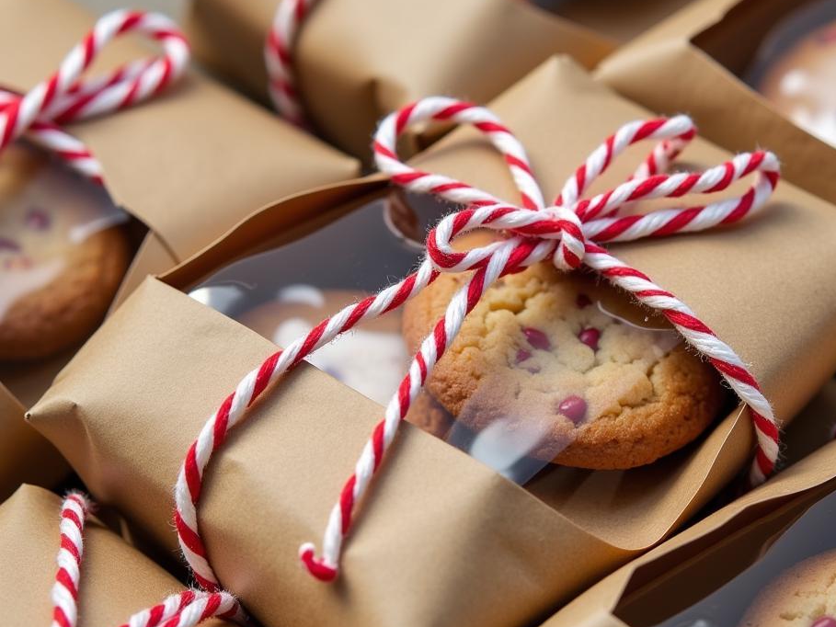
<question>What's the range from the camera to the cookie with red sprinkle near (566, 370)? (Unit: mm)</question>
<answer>356</answer>
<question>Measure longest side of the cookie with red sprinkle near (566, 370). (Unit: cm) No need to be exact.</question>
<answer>6</answer>
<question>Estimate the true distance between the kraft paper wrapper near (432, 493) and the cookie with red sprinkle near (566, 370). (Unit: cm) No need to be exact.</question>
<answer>4</answer>
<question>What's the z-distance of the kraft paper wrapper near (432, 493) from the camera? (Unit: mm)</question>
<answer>331</answer>
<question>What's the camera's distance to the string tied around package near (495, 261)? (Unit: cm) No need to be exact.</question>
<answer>35</answer>
